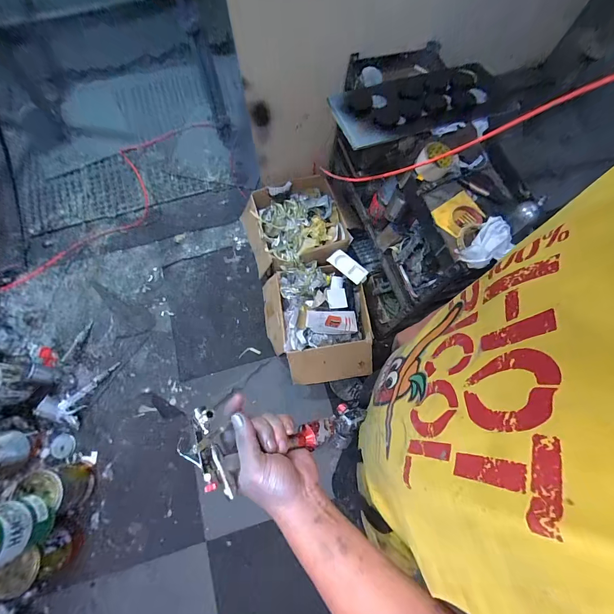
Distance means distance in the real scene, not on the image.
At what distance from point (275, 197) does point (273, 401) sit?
0.888m

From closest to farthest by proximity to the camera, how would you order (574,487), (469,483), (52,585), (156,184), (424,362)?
(574,487) → (469,483) → (424,362) → (52,585) → (156,184)

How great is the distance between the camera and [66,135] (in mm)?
1839

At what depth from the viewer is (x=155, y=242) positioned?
1532 mm

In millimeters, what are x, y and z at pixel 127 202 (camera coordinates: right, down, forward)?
(-936, -544, 1597)

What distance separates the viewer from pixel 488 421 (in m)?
0.213

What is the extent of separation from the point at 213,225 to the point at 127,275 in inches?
18.89

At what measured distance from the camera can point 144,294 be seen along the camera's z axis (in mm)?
1452

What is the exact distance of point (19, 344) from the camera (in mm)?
1379

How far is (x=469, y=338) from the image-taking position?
28.6cm

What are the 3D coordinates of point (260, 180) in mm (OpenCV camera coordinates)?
(-243, -652, 1579)

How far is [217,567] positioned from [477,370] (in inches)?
53.71

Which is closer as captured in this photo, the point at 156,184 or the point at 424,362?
the point at 424,362

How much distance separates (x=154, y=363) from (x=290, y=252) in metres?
0.785

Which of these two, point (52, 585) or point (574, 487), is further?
point (52, 585)

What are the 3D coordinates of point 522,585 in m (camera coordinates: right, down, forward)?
(0.112, 0.144, 0.158)

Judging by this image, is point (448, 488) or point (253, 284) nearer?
point (448, 488)

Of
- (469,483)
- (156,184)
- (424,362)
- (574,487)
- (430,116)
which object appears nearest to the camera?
(574,487)

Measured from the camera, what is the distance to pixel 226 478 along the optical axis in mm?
310

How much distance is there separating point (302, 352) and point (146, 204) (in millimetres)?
1164

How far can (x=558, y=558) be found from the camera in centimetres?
14.3

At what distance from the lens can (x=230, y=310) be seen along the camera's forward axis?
1.442 metres

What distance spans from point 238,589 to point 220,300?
44.96 inches
